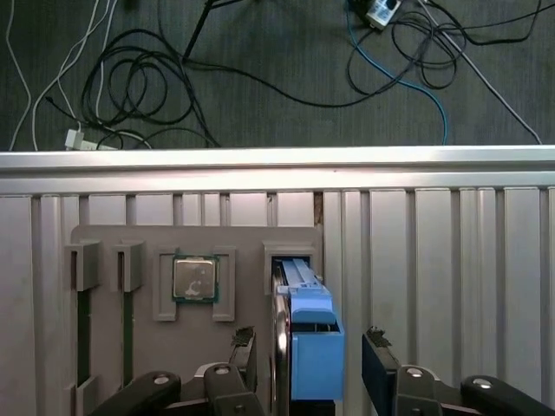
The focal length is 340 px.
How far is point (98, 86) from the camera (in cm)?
112.4
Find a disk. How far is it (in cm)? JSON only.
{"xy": [311, 347], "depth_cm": 13.4}
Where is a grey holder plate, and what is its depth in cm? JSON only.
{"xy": [114, 247], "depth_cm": 25.9}
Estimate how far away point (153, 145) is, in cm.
112.3
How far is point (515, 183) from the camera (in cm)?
29.7
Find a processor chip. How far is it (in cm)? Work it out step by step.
Pixel: (195, 279)
Endpoints: (194, 302), (196, 257)
Span in pixels = √((196 - 194)² + (302 - 257)²) = 45 px
True span ≈ 3.6 cm
Depth = focal length × true span / span in pixels = 340 × 3.6 / 45 = 27.2 cm
